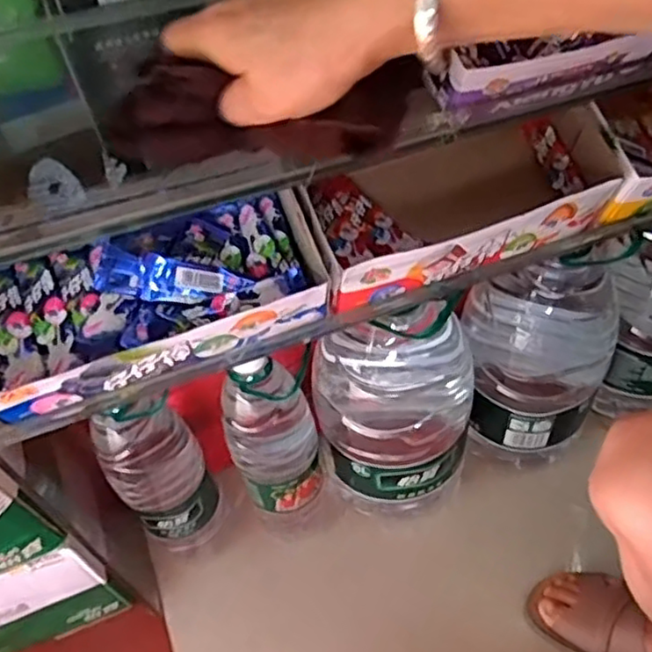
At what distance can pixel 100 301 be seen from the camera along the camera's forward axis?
0.469 meters

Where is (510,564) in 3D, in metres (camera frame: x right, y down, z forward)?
(0.217, 0.280, 0.729)

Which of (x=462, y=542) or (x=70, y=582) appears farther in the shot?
(x=462, y=542)

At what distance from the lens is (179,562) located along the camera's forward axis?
2.553 ft

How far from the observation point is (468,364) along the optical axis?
64.8cm

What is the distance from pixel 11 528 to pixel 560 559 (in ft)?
1.859

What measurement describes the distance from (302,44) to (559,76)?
18.1 cm

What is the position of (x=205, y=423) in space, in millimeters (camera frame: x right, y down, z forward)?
(-136, 116, 771)

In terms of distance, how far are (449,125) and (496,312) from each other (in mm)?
282

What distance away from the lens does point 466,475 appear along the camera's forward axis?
79.5cm

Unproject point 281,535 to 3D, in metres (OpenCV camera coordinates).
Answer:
(-0.051, 0.256, 0.784)

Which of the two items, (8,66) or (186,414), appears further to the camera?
(186,414)

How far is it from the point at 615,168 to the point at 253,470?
428mm

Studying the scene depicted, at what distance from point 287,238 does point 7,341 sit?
0.680 ft

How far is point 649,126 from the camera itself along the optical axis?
23.53 inches

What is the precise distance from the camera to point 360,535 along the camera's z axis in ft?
2.516

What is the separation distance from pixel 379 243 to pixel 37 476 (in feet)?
1.303

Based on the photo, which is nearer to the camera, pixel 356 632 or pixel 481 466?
pixel 356 632

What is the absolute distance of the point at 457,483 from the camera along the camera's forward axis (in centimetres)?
79.2

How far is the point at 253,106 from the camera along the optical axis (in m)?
0.345

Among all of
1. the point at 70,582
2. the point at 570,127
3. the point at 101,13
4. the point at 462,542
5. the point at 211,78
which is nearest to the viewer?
the point at 211,78

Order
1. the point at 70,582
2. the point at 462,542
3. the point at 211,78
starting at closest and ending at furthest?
the point at 211,78 < the point at 70,582 < the point at 462,542

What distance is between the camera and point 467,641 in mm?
690
